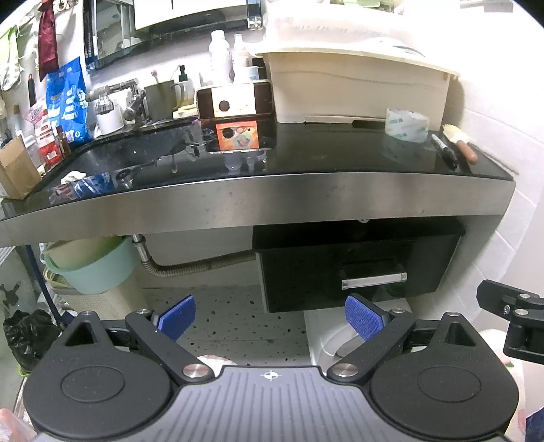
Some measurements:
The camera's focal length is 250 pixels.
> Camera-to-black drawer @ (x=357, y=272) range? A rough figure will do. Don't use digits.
forty-eight centimetres
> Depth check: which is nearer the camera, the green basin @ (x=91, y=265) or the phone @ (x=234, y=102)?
the phone
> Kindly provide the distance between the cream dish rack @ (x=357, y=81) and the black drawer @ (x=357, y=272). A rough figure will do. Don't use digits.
thirty-seven centimetres
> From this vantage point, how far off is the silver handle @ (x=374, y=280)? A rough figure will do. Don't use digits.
forty-seven centimetres
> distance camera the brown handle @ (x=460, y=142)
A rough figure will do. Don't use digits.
thirty-four centimetres
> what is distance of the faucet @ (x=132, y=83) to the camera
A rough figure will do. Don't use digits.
fifty-six centimetres
